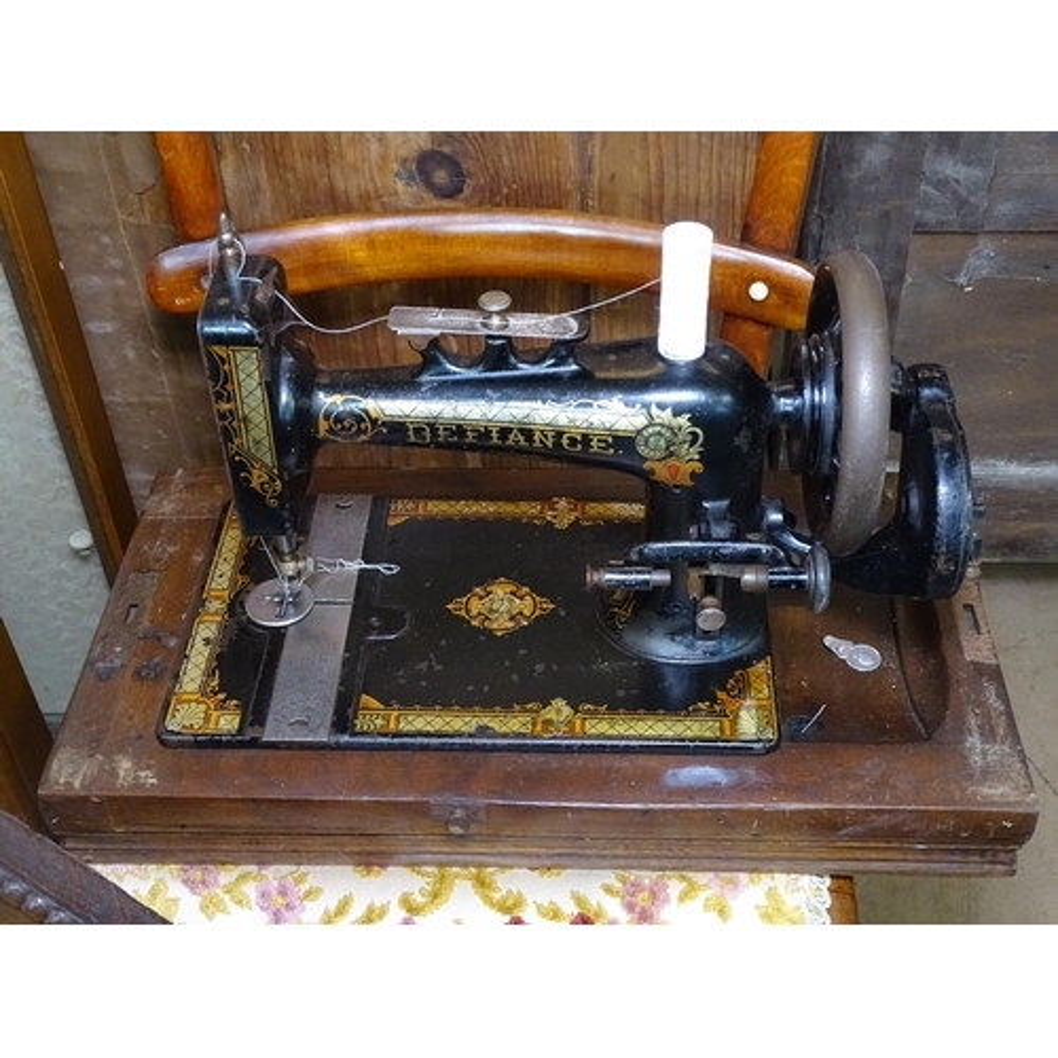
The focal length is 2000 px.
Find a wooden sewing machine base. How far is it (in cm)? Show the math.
Location: (546, 809)
Endpoints: (56, 741), (1020, 767)
Apparent size = sqrt((1020 - 56)^2 + (767 - 741)^2) = 964 px
Physical size ≈ 47.0 cm
Depth = focal length * physical size / apparent size = 2000 * 47.0 / 964 = 97.5 cm
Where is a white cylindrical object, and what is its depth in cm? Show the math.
Location: (684, 290)
Endpoints: (680, 358), (688, 221)
Apparent size = sqrt((688 - 680)^2 + (358 - 221)^2) = 137 px
Physical size ≈ 6.3 cm
Depth = focal length * physical size / apparent size = 2000 * 6.3 / 137 = 92.0 cm
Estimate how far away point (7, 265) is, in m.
1.105
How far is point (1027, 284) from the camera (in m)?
1.210
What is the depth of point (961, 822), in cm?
95.4
